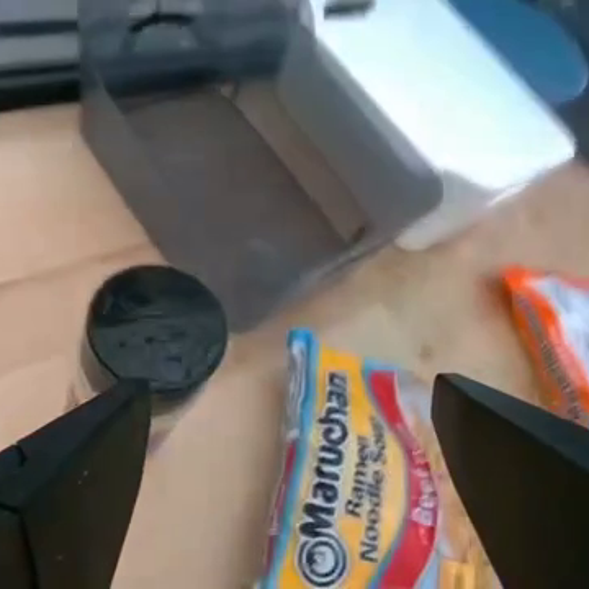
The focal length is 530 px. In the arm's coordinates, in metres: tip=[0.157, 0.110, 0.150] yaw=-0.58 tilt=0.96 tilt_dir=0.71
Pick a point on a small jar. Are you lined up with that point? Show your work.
Small jar: at (156, 324)
Going straight down, the gripper lands at: (133, 519)
Offset right in the image: about -0.019 m, after correcting for the viewing angle (in raw pixels, the point is right of the landing spot)
Offset up in the image: about 0.039 m
Image right, in the arm's axes = (cos(yaw), sin(yaw)) = (cos(-0.58), sin(-0.58)) = (0.836, -0.548)
Image up, in the arm's axes = (-sin(yaw), cos(yaw)) = (0.548, 0.836)
Move = offset right * image right + offset up * image up = -0.019 * (0.836, -0.548) + 0.039 * (0.548, 0.836) = (0.005, 0.043) m
Goal = tip + move = (0.157, 0.110) + (0.005, 0.043) = (0.162, 0.153) m
Distance to move = sqrt(0.005^2 + 0.043^2) = 0.043 m
Lined up (within 0.02 m)? 0.043 >= 0.02, so no
